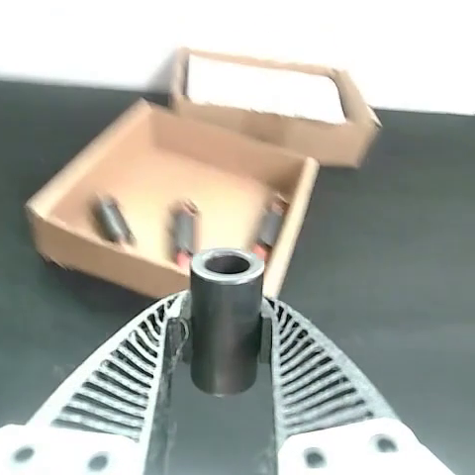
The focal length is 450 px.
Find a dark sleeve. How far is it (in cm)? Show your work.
Location: (226, 332)
Opposite edges: (225, 394), (227, 249)
Size in the image = sqrt((227 - 225)**2 + (394 - 249)**2) = 145 px
Real size ~ 4.1 cm
Distance = focal length * real size / size in the image = 450 * 4.1 / 145 = 12.7 cm
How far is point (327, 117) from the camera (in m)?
0.424
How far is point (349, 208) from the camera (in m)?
0.406
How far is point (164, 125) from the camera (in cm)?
38.2
